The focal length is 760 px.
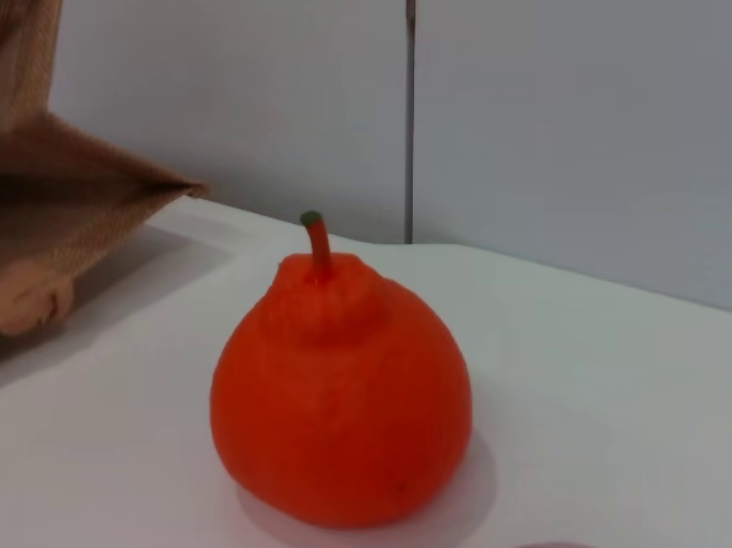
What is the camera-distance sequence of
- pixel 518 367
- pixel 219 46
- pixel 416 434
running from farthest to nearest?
pixel 219 46 → pixel 518 367 → pixel 416 434

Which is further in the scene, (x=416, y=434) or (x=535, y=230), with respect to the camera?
(x=535, y=230)

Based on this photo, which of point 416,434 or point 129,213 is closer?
point 416,434

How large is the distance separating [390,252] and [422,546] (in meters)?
0.22

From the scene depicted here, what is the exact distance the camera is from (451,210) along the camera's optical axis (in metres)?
0.47

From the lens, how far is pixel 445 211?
0.48 m

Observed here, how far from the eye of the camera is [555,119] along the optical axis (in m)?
0.41

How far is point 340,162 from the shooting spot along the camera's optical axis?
0.51 meters

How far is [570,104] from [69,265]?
0.920 ft

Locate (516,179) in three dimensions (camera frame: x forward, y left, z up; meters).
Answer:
(0.440, -0.086, 0.055)

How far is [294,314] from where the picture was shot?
262 millimetres

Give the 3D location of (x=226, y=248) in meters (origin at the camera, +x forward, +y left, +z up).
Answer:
(0.501, 0.091, 0.017)

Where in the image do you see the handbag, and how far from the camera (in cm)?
(44, 215), 46.9 cm

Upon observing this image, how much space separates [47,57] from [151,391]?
0.588ft

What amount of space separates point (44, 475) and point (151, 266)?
0.579ft

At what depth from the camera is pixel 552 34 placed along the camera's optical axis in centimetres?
38.7

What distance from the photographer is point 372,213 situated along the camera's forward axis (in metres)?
0.51

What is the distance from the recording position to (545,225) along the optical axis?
443mm
